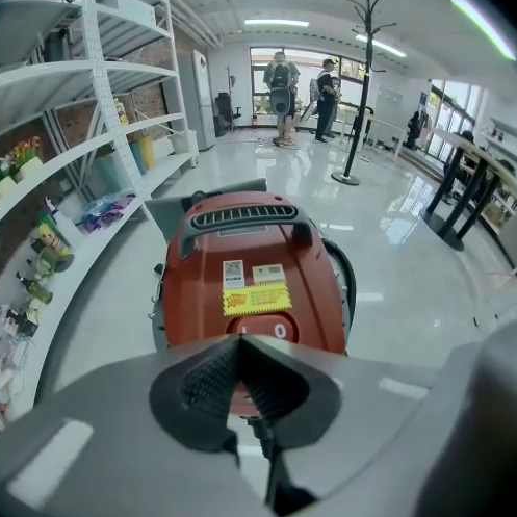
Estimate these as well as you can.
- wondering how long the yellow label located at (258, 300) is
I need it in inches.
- 2 inches.
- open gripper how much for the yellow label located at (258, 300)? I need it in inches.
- 1 inch.
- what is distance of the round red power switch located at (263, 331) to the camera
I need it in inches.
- 5 inches.
